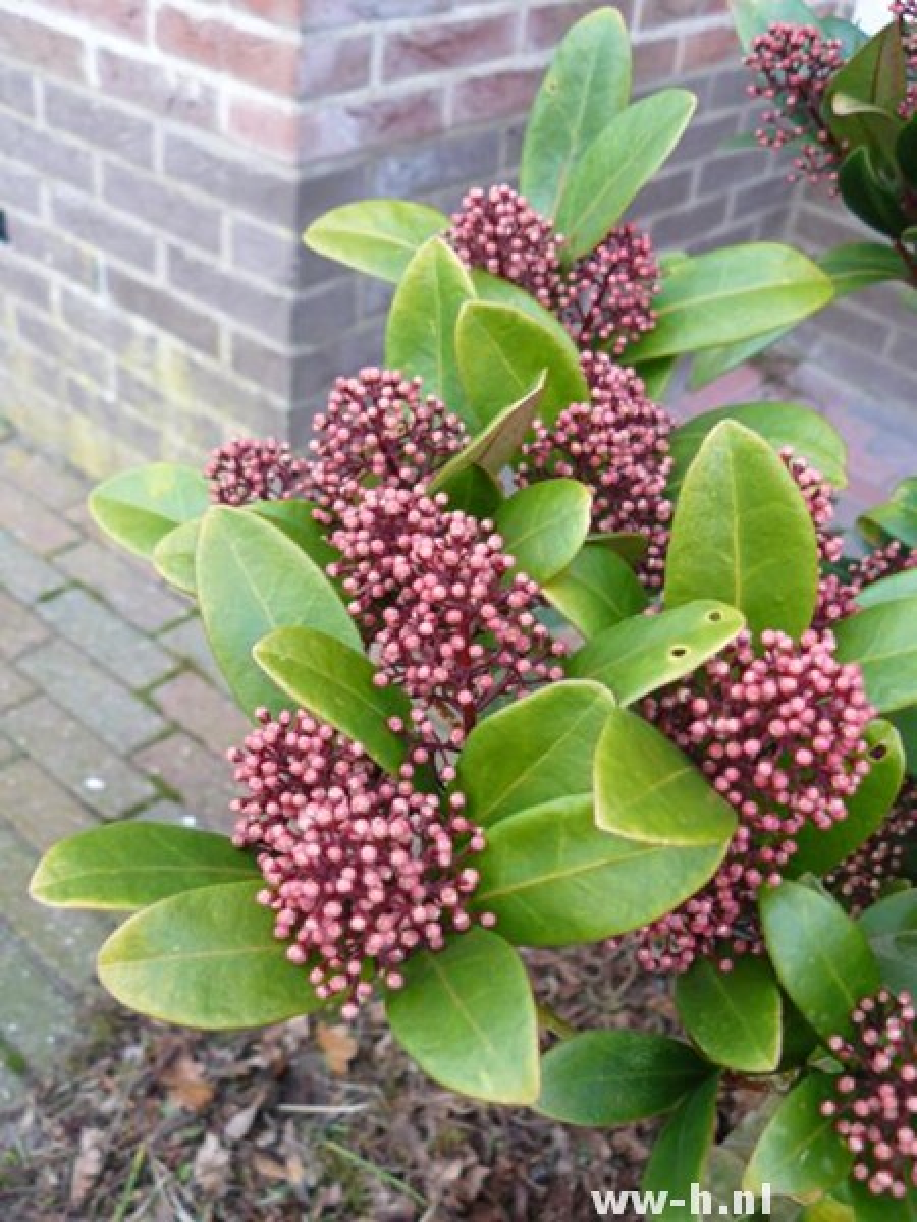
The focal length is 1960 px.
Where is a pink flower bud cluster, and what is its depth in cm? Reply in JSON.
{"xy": [761, 774], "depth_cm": 59.4}
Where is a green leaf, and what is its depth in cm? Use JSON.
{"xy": [581, 876], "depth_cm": 60.1}
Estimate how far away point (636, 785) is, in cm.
56.9
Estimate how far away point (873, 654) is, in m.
0.648
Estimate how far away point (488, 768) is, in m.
0.632
